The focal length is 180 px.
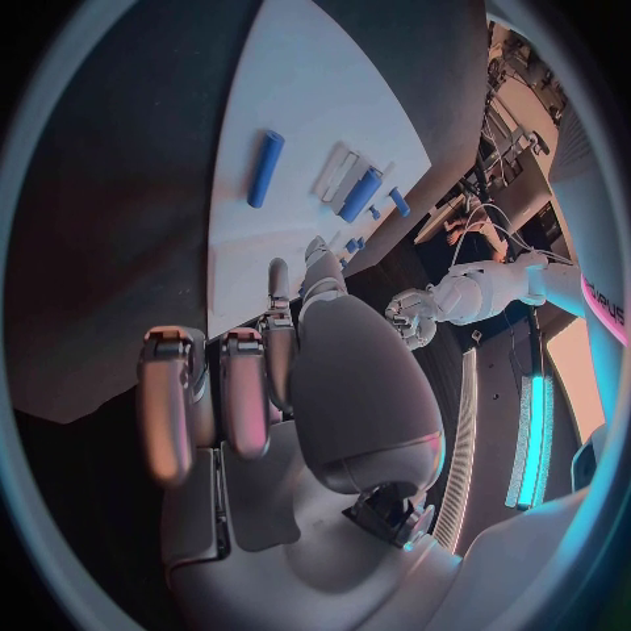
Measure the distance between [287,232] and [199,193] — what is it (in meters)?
0.123

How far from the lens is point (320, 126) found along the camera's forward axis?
117 millimetres

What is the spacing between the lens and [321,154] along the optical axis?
5.62 inches

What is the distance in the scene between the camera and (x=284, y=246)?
0.240 metres

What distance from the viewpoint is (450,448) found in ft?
4.797

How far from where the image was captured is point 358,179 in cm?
17.5

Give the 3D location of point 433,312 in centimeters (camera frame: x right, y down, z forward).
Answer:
(28.3, -0.5, 35.5)

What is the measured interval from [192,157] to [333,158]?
131 millimetres

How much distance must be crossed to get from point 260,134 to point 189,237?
3.65 inches

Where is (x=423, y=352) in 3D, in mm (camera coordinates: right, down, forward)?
(1171, 316, 1606)

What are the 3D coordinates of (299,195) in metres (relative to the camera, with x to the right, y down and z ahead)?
(-0.013, -0.103, 0.175)

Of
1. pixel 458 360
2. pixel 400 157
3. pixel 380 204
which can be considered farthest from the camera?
pixel 458 360

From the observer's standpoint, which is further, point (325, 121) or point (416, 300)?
point (416, 300)

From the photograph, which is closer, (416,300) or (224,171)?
(224,171)

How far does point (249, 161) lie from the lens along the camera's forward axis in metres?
0.110

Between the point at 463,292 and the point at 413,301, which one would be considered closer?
the point at 463,292

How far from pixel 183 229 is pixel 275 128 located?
0.324 feet

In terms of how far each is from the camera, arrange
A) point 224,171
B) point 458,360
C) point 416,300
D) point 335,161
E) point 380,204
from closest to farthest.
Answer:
1. point 224,171
2. point 335,161
3. point 380,204
4. point 416,300
5. point 458,360

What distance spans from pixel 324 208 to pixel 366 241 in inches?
9.80

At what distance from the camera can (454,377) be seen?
199.2 cm

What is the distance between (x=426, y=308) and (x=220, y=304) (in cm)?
42.4

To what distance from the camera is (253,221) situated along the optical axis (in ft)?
0.544

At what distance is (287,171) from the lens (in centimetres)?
14.0
